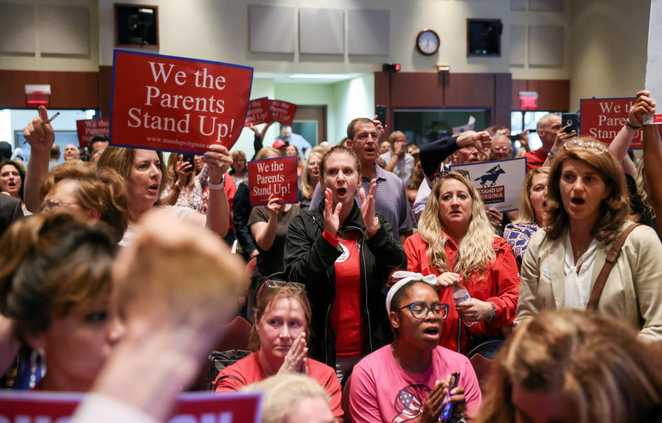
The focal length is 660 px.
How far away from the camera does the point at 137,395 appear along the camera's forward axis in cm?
56

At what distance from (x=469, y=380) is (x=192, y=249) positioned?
244cm

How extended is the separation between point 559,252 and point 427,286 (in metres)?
0.62

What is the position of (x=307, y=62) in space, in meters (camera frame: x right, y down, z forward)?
(-0.47, -2.94, 12.93)

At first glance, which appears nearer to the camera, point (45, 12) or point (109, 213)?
point (109, 213)

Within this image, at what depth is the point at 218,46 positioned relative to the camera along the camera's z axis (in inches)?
486

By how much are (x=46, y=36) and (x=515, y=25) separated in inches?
383

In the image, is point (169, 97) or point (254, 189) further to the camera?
point (254, 189)

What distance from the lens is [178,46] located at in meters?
12.1

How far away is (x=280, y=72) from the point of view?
12.8m

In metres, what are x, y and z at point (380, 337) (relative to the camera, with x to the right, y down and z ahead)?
(0.24, 0.62, 3.23)

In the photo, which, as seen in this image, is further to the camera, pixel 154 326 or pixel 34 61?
pixel 34 61

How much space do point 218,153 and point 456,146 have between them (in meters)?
1.95

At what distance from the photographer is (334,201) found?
3.62 meters

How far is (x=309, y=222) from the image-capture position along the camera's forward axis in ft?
11.5

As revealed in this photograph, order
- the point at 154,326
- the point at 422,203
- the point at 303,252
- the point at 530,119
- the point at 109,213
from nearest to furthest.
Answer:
the point at 154,326, the point at 109,213, the point at 303,252, the point at 422,203, the point at 530,119

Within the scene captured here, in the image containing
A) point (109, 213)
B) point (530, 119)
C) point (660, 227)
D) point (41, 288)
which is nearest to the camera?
point (41, 288)

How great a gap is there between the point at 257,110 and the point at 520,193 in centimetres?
511

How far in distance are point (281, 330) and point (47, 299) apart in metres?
2.06

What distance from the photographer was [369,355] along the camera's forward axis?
9.36 ft

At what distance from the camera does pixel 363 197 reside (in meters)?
3.45

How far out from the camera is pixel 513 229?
3.97 m

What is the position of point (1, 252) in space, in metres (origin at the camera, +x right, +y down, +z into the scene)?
(-0.47, 0.06, 0.93)
